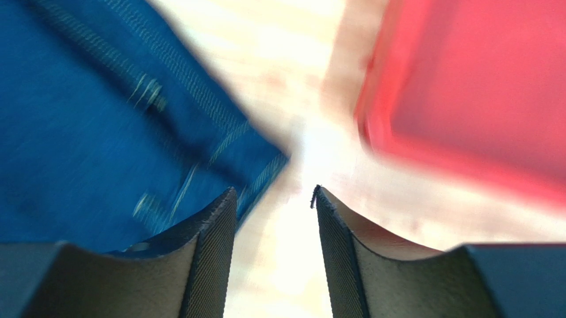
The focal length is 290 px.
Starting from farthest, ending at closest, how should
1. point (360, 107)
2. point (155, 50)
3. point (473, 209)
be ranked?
point (473, 209), point (360, 107), point (155, 50)

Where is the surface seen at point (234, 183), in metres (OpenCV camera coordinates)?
(-0.035, 0.020, 0.223)

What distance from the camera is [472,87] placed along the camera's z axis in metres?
0.229

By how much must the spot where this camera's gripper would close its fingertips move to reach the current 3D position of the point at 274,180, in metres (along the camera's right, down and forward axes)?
(-0.003, 0.001, 0.081)

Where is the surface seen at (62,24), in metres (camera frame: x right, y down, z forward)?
(-0.155, -0.095, 0.201)

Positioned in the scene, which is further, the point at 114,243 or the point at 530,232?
the point at 530,232

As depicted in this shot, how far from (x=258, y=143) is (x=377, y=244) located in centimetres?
15.6

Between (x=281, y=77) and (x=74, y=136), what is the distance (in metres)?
0.161

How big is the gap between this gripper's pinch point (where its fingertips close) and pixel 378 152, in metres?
0.059

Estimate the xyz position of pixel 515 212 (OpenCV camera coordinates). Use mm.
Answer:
(210, 49, 250)

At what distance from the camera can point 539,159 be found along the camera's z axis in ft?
0.796

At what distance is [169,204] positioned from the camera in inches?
8.72

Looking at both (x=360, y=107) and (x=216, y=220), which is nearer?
(x=216, y=220)

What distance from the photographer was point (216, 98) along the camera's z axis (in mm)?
215

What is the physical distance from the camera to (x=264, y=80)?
0.219 meters

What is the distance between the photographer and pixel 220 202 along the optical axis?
0.119 metres

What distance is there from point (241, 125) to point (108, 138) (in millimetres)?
100

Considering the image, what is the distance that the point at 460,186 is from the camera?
243mm

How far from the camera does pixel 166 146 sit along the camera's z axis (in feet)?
0.715

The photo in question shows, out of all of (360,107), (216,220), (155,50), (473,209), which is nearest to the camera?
(216,220)

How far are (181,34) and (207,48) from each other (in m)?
0.021

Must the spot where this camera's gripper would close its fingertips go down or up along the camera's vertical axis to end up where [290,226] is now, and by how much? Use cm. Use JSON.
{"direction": "down", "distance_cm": 4.0}

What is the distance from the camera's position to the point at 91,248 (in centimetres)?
22.2

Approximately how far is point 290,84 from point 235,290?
7.02 inches

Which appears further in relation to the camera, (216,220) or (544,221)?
(544,221)

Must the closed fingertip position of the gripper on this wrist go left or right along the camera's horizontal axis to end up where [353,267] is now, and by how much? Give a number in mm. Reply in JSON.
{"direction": "right", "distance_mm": 21}

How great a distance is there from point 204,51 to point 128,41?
54 millimetres
